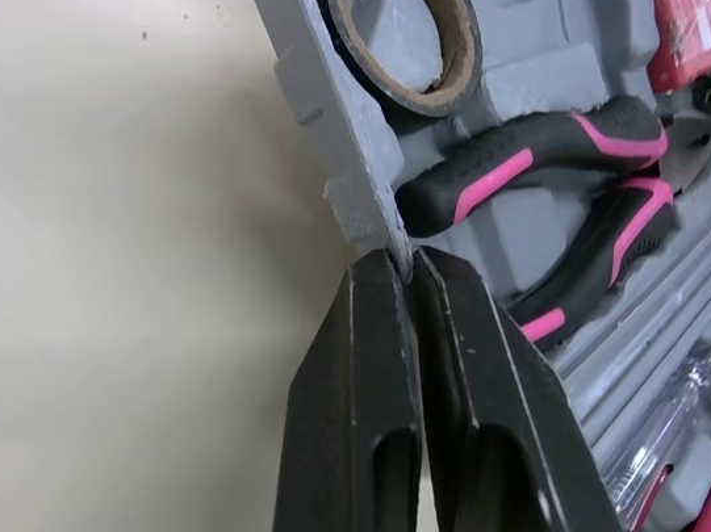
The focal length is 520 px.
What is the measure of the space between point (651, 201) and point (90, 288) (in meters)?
0.143

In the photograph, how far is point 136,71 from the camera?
0.394ft

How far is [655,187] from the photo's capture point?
144mm

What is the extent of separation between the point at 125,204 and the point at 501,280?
0.282 feet

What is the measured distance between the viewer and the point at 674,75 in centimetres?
16.1

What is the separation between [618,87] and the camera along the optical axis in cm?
15.7

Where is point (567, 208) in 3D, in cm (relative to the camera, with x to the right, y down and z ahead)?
(5.9, -1.6, 13.9)

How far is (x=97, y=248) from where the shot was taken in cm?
10.4

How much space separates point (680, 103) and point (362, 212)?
0.527 feet

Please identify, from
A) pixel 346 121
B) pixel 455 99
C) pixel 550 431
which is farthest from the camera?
pixel 455 99

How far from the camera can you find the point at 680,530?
5.34 inches

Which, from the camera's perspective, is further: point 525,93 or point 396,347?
point 525,93

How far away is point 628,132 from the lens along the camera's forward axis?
0.140 metres

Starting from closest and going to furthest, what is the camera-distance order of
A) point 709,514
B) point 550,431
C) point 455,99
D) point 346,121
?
point 550,431 < point 346,121 < point 455,99 < point 709,514

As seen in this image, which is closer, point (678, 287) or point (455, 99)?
point (455, 99)

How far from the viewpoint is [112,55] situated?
12.0 cm

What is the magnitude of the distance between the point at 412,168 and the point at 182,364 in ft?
0.204

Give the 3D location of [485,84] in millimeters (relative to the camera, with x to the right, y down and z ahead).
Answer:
(30, -42, 118)

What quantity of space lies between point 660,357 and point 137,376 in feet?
0.431

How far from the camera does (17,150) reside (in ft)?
0.348

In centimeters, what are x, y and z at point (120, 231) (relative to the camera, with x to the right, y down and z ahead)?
(-4.7, -0.7, 10.6)

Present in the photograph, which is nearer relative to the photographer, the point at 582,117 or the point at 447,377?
the point at 447,377

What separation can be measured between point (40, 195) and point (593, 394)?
13.2cm
